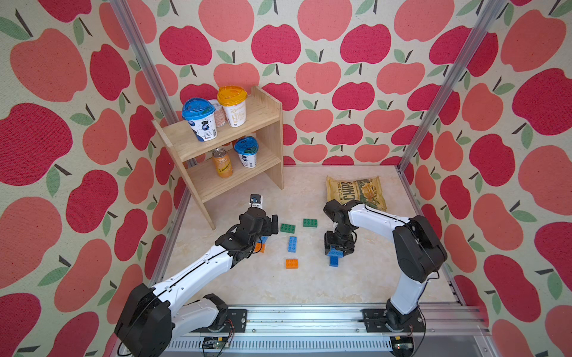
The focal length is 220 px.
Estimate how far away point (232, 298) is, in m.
0.813
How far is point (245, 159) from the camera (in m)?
0.886
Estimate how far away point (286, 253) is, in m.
0.919
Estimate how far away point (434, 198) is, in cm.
99.9
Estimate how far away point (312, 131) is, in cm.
111.9
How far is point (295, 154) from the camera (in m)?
1.219
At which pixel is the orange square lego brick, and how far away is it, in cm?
(290, 263), 87.1 cm
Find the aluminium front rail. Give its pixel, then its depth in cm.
(280, 328), 74.9 cm
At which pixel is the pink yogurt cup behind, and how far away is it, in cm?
(222, 121), 76.0 cm
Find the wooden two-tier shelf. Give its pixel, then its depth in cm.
(264, 125), 78.5 cm
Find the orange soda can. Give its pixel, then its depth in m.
(222, 161), 0.818 m
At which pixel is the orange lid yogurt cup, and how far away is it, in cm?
(236, 115), 72.2 cm
